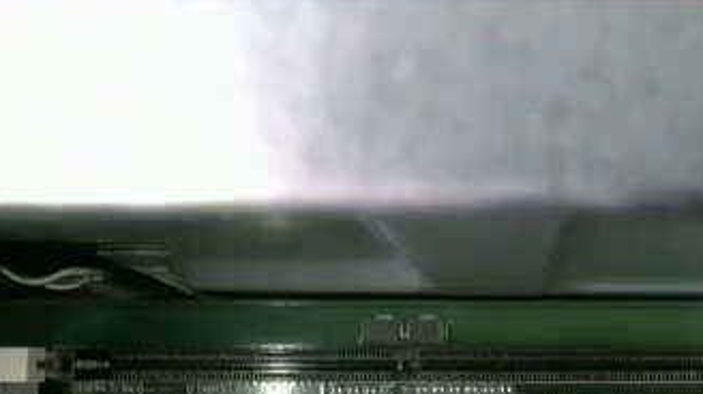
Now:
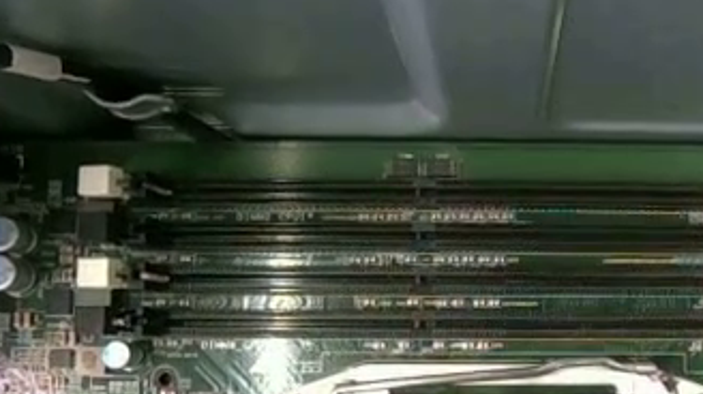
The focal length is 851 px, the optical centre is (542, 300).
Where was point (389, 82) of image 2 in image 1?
[361, 256]
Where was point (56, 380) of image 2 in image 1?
out of view
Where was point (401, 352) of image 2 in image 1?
out of view
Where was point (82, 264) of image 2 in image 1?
out of view
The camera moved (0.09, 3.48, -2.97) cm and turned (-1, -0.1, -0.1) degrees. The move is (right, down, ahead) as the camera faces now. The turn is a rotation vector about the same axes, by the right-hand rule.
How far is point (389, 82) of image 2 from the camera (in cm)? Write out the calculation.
Match in image 1: (361, 256)
Lens distortion: small
Without the rotation = (361, 256) rotated by (1, 0.1, 0.1) degrees = (362, 241)
Disparity in y = 241 - 82 = 159 px
Pixels from centre = 241 - 300 = -59 px
Depth = (focal length * move down - pixels from centre * move ahead) / disparity = (851 * 3.48 - (-59) * (-2.97)) / 159 = (2961.48 - 175.23) / 159 = 2786.25 / 159 = 17.5 cm
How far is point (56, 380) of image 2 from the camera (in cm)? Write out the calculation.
Match in image 1: out of view, so can't triangulate
Depth by eye ≈ 19.7 cm
